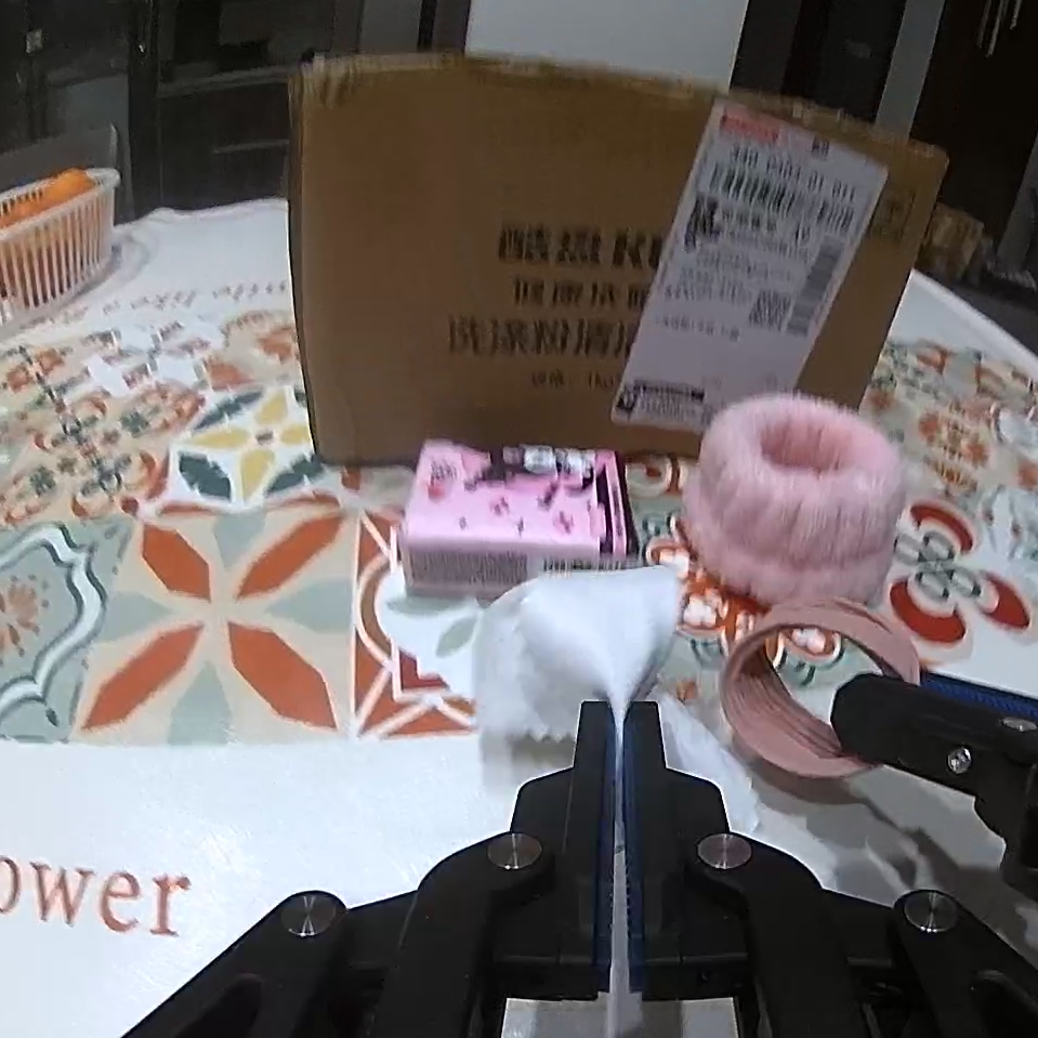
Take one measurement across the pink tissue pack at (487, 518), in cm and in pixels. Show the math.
True span ≈ 6.9 cm
Edge pixels: (404, 517), (632, 521)
Span in the image = sqrt((632 - 404)^2 + (521 - 517)^2) = 228 px
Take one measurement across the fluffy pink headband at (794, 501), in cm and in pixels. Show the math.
True span ≈ 6.9 cm
Edge pixels: (695, 477), (895, 527)
Span in the image = sqrt((895 - 695)^2 + (527 - 477)^2) = 206 px
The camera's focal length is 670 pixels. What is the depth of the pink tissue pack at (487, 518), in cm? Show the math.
Depth = focal length * true span / span in the image = 670 * 6.9 / 228 = 20.3 cm
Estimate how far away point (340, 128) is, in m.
0.156
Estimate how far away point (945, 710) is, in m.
0.120
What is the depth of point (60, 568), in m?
0.181
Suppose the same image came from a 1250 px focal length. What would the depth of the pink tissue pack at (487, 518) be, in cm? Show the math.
Depth = focal length * true span / span in the image = 1250 * 6.9 / 228 = 37.8 cm
